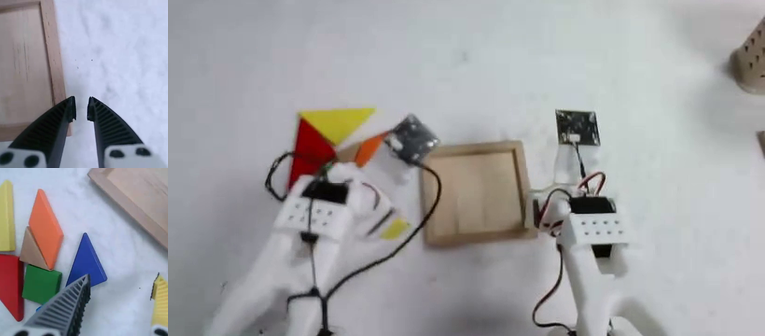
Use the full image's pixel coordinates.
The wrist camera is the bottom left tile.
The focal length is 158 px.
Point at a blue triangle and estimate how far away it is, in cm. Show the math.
Location: (87, 262)
Edge pixels: (74, 259), (103, 269)
Span in pixels = √((103 − 74)² + (269 − 259)²) = 31 px
True span ≈ 2.8 cm
Distance from the camera = focal length × true span / span in pixels = 158 × 2.8 / 31 = 14.3 cm
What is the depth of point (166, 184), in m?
0.13
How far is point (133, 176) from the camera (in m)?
0.13
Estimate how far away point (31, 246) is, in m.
0.15
